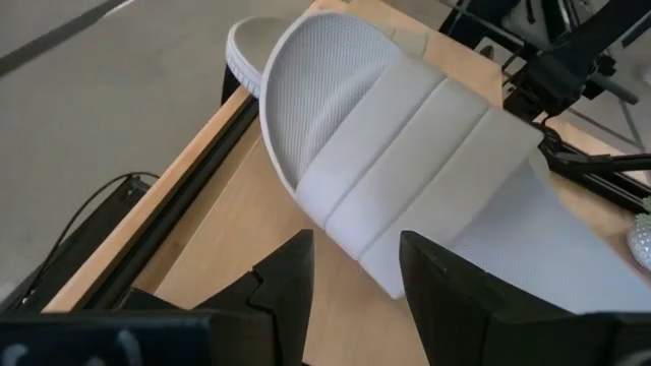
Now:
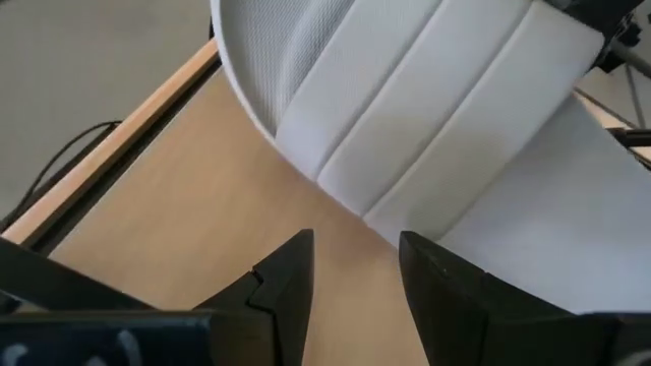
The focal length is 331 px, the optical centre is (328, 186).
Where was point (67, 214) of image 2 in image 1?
[114, 271]
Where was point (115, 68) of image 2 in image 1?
[128, 115]
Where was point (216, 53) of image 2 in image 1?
[236, 111]
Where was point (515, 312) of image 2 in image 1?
on the gripper
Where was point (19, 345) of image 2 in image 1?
on the gripper
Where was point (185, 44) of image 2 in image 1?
[193, 88]
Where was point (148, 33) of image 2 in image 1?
[158, 80]
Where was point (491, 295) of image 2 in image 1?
on the gripper
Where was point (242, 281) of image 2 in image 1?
on the gripper
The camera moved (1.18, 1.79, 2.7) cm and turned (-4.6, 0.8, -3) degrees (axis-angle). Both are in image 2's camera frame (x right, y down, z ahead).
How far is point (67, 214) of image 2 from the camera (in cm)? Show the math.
In image 1: (114, 271)
Lens distortion: small
Without the rotation = (114, 271) rotated by (4.6, -0.8, 3) degrees = (107, 233)
Disparity in x = 107 - 67 = 40 px
Pixels from centre = 107 - 328 = -221 px
Depth = (focal length × move right - pixels from centre × move ahead) / disparity = (331 × 1.18 - (-221) × 2.7) / 40 = (390.58 - (-596.7)) / 40 = 987.28 / 40 = 24.7 cm
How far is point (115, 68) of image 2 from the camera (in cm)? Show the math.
In image 1: (128, 115)
Lens distortion: small
Without the rotation = (128, 115) rotated by (4.6, -0.8, 3) degrees = (122, 75)
Disparity in x = 122 - 115 = 7 px, too small to triangulate
Estimated depth ≈ 123.3 cm
